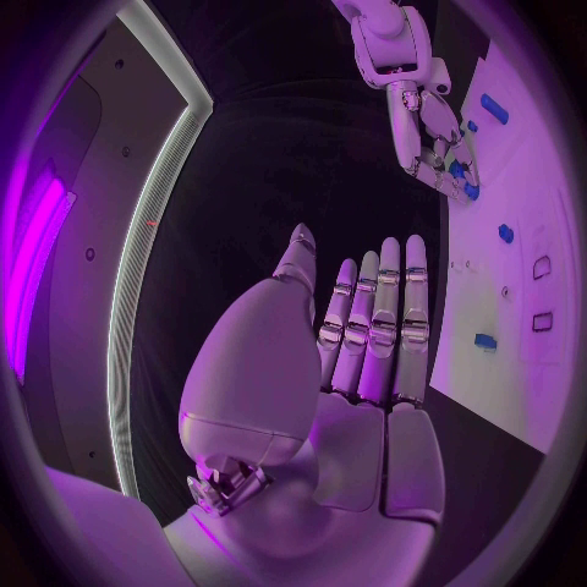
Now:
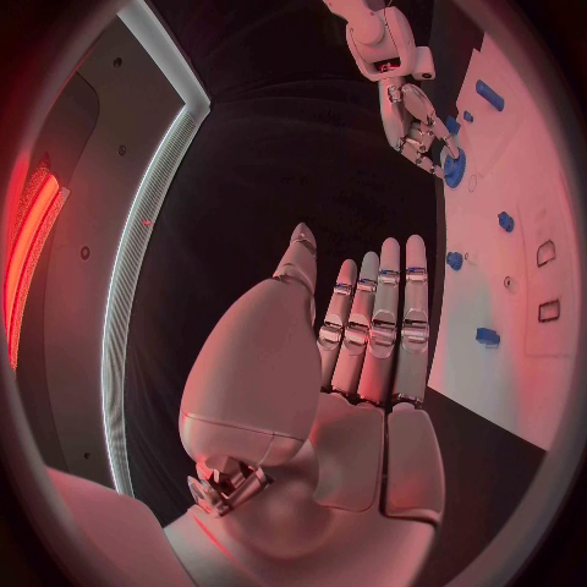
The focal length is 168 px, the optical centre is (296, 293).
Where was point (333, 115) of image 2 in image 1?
[336, 116]
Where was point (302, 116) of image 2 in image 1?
[306, 117]
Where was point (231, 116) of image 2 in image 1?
[235, 116]
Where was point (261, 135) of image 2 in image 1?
[264, 135]
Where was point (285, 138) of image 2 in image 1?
[289, 139]
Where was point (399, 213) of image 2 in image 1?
[402, 215]
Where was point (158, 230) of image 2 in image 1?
[162, 230]
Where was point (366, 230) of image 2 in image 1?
[370, 232]
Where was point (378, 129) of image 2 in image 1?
[382, 129]
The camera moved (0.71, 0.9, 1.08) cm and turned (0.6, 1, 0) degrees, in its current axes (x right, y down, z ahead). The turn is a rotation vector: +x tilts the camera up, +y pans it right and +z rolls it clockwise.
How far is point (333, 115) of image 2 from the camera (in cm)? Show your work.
In image 1: (336, 116)
Lens distortion: too large to triangulate
Estimated depth ≈ 70.1 cm
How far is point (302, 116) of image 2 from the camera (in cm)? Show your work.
In image 1: (306, 117)
Lens distortion: small
With the camera's turn undone = (306, 117) rotated by (-0.6, -1, 0) degrees = (303, 121)
Parallax in y = 121 − 116 = 5 px, too small to triangulate
Estimated depth ≈ 74.2 cm
